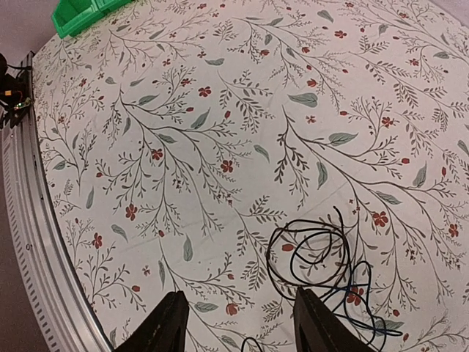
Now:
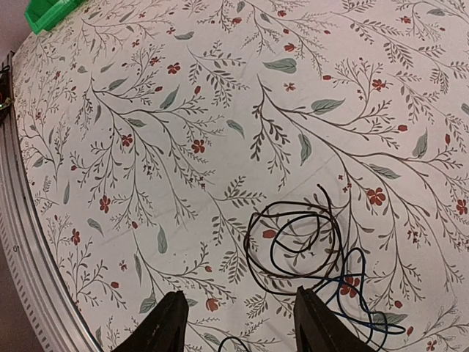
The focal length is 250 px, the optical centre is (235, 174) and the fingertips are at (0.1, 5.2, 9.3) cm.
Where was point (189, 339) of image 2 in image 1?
[206, 340]
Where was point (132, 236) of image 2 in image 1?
[158, 244]
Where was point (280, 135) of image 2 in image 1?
[301, 162]
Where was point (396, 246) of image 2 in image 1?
[396, 261]
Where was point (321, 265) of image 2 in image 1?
[331, 276]
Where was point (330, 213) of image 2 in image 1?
[342, 231]
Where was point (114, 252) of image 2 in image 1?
[138, 258]
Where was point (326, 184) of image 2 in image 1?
[338, 207]
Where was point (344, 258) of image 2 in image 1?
[351, 270]
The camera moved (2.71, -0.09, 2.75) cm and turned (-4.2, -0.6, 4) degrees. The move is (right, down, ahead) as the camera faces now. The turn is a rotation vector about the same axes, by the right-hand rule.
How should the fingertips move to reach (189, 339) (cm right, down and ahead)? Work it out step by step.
Match in image 1: (206, 340)
Lens distortion: too large to triangulate
Estimated depth: about 19.3 cm
Right of the camera: about -4.2 cm
Down from the camera: about 15.1 cm
From the fingertips = (right, down, depth) - fingertips = (-4.2, 15.1, 19.3) - (0.1, 5.2, 9.3) = (-4.3, 9.9, 10.0) cm
Between the fingers? no
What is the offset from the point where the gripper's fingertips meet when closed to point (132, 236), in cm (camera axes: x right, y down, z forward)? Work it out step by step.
Match in image 1: (158, 244)
Lens distortion: too large to triangulate
Estimated depth: about 22.8 cm
Right of the camera: about -10.2 cm
Down from the camera: about 6.1 cm
From the fingertips = (right, down, depth) - fingertips = (-10.2, 6.1, 22.8) - (0.1, 5.2, 9.3) = (-10.3, 0.9, 13.5) cm
Between the fingers? no
